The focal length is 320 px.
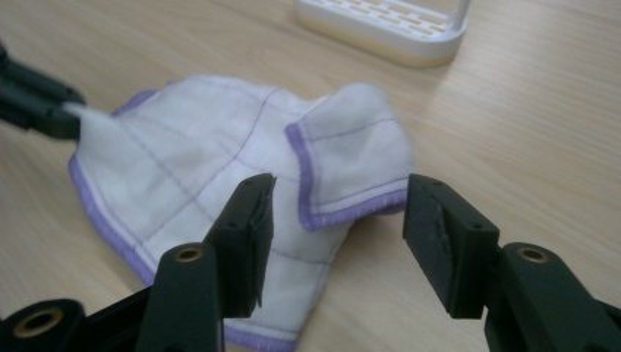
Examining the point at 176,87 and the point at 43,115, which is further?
the point at 176,87

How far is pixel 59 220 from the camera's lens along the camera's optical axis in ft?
0.68

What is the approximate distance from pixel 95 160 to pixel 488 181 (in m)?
0.24

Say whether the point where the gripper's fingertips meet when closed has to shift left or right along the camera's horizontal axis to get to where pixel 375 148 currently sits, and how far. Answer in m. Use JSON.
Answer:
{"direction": "right", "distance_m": 0.021}

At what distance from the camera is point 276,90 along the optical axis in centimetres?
22.6

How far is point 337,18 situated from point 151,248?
23.9 cm

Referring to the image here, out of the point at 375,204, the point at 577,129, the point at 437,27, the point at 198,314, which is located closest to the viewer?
the point at 198,314

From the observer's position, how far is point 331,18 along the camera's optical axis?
28.7 centimetres

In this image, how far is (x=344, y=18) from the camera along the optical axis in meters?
0.28

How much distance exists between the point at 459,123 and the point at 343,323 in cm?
16.3

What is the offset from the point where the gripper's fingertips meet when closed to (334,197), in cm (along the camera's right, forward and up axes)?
(0.2, 2.4, -0.3)

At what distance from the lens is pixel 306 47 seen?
29.6cm

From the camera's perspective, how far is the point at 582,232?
183 millimetres

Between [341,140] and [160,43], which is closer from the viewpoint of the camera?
[341,140]

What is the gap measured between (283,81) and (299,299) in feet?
0.60

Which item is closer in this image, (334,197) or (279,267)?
(334,197)

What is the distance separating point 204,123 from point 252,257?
0.533 feet

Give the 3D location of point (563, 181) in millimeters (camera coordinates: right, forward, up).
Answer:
(162, 203, -3)

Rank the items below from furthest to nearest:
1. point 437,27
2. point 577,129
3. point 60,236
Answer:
point 437,27 → point 577,129 → point 60,236

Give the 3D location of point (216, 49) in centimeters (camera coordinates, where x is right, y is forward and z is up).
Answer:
(-9.0, 30.3, 12.1)

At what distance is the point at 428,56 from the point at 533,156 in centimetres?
11.0

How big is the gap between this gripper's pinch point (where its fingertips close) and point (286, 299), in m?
0.07

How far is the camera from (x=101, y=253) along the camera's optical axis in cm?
19.3

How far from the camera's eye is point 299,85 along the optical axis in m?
0.27

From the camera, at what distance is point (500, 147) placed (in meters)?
0.22

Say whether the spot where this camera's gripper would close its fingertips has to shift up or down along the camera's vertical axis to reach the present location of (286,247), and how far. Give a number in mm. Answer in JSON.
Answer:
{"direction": "down", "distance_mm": 30}

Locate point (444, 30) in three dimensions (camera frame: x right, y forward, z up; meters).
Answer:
(0.118, 0.278, 0.128)
